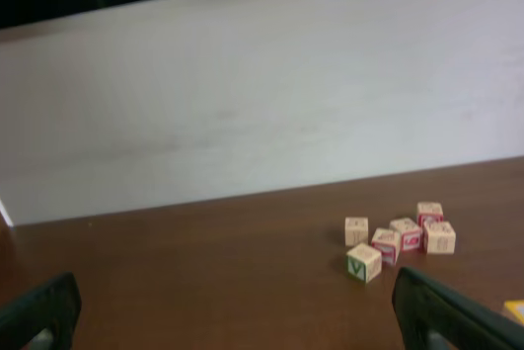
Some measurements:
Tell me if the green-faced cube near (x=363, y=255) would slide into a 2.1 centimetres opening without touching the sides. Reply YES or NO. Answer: NO.
